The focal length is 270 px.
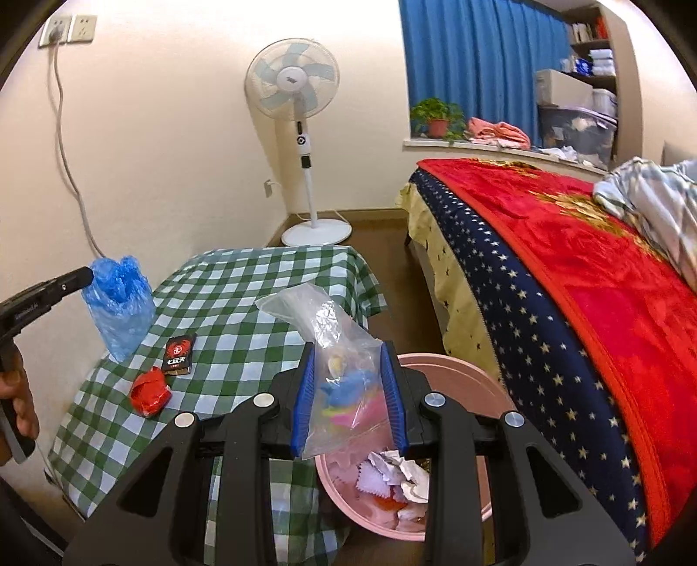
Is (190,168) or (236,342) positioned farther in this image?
(190,168)

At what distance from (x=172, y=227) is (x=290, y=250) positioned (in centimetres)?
36.0

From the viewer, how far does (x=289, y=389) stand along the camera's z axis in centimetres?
8.1

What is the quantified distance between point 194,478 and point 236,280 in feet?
1.815

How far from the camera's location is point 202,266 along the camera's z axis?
1.990 ft

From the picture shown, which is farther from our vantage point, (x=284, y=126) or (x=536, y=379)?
(x=284, y=126)

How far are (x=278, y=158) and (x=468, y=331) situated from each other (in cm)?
144.5

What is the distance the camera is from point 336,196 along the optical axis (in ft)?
5.141

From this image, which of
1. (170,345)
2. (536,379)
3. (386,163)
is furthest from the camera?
(386,163)

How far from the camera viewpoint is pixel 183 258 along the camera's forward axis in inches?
26.24

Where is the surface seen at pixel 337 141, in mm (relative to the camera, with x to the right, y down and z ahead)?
(-60, -823, 1370)

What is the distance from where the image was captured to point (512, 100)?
1.510 m

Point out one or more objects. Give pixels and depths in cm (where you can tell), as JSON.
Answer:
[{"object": "pink bin", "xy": [457, 374], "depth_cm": 33.6}, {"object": "clear plastic bag", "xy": [337, 370]}, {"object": "blue bag", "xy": [117, 304]}]

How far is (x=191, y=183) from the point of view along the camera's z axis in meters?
0.673

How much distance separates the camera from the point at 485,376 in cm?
30.5

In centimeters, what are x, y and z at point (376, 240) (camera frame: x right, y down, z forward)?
(15.2, -25.0, 144.0)

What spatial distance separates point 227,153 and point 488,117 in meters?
1.967

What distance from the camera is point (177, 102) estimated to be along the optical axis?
52.4 centimetres
